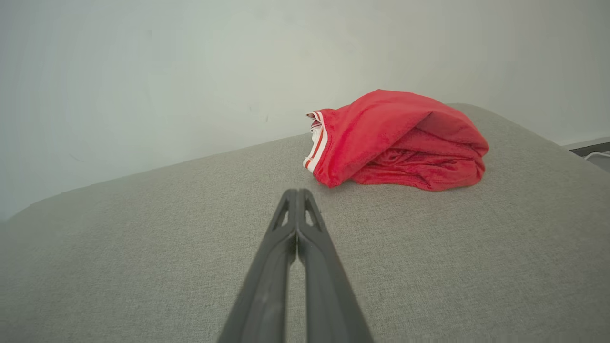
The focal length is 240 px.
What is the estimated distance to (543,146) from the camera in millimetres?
290

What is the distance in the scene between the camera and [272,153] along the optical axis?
0.401 meters

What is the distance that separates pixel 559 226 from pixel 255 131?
0.562 metres

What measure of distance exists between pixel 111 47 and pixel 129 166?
0.307 m

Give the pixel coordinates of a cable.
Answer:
(593,154)

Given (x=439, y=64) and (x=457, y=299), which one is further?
(x=439, y=64)

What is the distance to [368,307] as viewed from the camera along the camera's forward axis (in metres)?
0.178

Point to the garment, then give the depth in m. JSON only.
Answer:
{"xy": [396, 140], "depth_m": 0.243}

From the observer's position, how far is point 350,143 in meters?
0.265

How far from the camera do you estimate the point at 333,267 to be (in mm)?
67

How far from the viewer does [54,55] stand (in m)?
0.493

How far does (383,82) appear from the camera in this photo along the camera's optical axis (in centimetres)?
55.5

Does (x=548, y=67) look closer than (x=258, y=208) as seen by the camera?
No

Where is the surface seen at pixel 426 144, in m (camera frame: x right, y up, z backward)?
(0.132, 0.028, -0.249)

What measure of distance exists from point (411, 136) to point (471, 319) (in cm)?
16.9

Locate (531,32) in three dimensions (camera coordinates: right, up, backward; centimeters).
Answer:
(52.3, 31.7, -50.2)

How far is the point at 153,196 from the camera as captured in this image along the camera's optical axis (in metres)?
0.363

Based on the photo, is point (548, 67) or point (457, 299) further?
point (548, 67)

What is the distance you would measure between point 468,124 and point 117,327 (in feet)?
1.255
